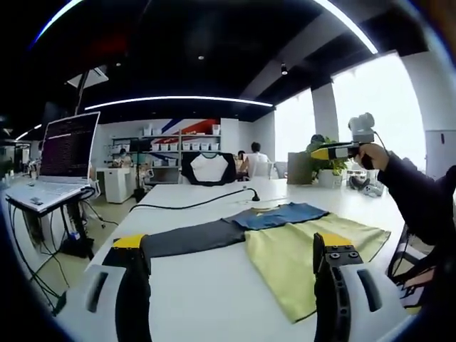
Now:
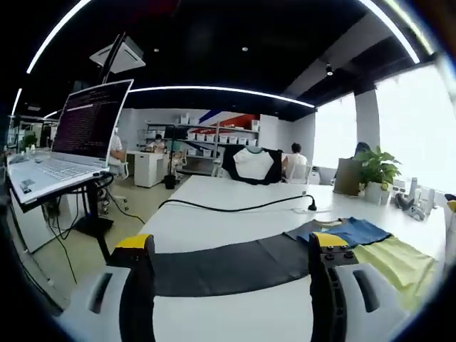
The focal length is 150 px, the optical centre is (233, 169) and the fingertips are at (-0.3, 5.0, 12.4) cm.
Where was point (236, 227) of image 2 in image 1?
[186, 218]
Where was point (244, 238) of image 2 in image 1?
[189, 224]
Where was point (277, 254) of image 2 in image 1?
[211, 232]
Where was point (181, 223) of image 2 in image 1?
[146, 219]
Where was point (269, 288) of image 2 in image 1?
[201, 252]
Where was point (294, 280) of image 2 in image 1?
[220, 247]
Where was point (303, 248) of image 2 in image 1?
[234, 227]
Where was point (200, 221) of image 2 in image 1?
[160, 218]
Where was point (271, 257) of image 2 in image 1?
[206, 235]
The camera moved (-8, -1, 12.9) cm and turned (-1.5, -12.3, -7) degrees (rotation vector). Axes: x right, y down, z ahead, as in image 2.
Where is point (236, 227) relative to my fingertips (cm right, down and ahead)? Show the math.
Match in image 1: (186, 218)
Lens distortion: too large to triangulate
Depth ~ 35.2 cm
Right of the camera ~ 0.9 cm
Down from the camera ~ 14.5 cm
Offset = (right, down, depth) - fingertips = (0.9, 14.5, 35.2) - (-0.3, 5.0, 12.4) = (1.2, 9.5, 22.8) cm
Would closing now pinch that exact spot? no
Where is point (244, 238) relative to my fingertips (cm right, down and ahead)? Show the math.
Match in image 1: (189, 224)
Lens distortion: too large to triangulate
Depth ~ 30.3 cm
Right of the camera ~ 2.3 cm
Down from the camera ~ 15.1 cm
Offset = (right, down, depth) - fingertips = (2.3, 15.1, 30.3) - (-0.3, 5.0, 12.4) = (2.6, 10.1, 17.9) cm
Would closing now pinch that exact spot? no
